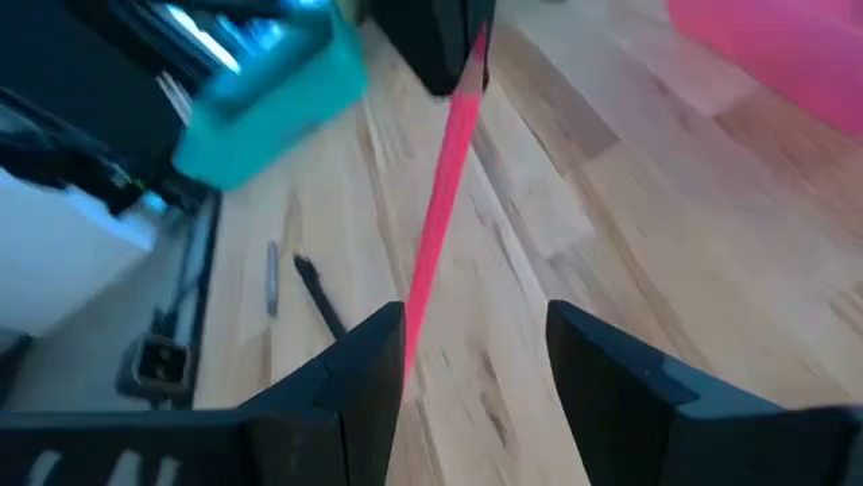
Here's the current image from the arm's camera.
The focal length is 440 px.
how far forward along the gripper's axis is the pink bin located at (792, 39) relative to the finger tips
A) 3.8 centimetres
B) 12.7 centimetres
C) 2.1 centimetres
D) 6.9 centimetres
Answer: B)
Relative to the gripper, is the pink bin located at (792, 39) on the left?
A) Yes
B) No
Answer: B)
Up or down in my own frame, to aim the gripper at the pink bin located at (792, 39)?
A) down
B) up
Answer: B)
